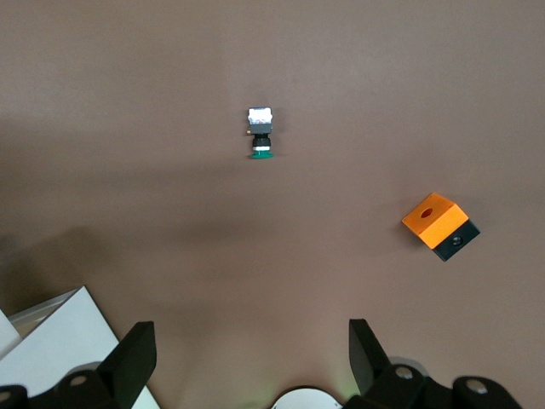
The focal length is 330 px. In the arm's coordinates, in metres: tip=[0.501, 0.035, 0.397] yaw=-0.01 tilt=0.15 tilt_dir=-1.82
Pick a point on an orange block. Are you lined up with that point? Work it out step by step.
Orange block: pixel (438, 216)
Spot straight below the gripper: (274, 178)
Offset right in the image ≈ 0.250 m
Offset up in the image ≈ -0.047 m
Image right, in the arm's axes = (cos(yaw), sin(yaw)) = (cos(-0.01), sin(-0.01)) = (1.000, -0.010)
Image up, in the arm's axes = (-sin(yaw), cos(yaw)) = (0.010, 1.000)
Move = offset right × image right + offset up × image up = 0.250 × (1.000, -0.010) + (-0.047) × (0.010, 1.000) = (0.250, -0.050) m
Target = tip + move = (0.501, 0.035) + (0.250, -0.050) = (0.751, -0.015) m
Distance to move = √(0.250² + (-0.050)²) = 0.255 m
Lined up (within 0.02 m)? 0.255 ≥ 0.02, so no
